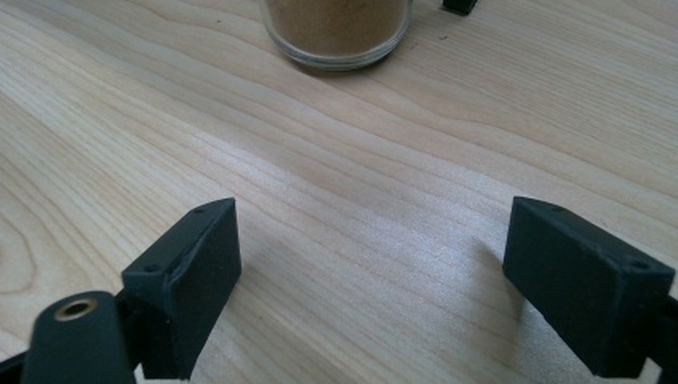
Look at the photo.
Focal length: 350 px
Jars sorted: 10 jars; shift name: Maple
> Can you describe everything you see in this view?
My two dark gripper fingers reach in from the lower left and lower right, over a pale wood-grain surface. Beyond them, at the top of the view, is the lower part of a clear container with something brown in it. A small part of a black object also shows at the top edge, to the right of the container.
> Between the brown jar seen at <336, 28> and the spot at <624, 143>, what's the distance? Use a full sentence.
The distance from the brown jar seen at <336, 28> to the spot at <624, 143> is 11.8 centimeters.
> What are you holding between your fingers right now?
Nothing, the gripper is empty.
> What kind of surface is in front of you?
It is a light surface with a wood-grain pattern.
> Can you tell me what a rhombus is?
A rhombus is a flat four-sided shape whose sides are all the same length.
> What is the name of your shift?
Maple
> Could you figure out which of the spot at <167, 39> and the spot at <624, 143> is farther away? Use a full sentence.
Seen from the camera, of the spot at <167, 39> and the spot at <624, 143> the further one is the spot at <167, 39>.
